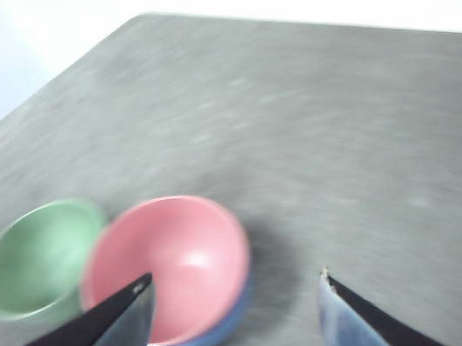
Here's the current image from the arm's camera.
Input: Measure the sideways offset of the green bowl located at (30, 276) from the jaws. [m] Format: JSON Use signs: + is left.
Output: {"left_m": 0.244}
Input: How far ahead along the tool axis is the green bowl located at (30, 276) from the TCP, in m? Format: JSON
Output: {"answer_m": 0.292}
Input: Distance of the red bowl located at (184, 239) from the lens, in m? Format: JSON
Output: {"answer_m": 0.432}
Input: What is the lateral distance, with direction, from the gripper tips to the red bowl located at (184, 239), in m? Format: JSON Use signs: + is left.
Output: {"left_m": 0.057}
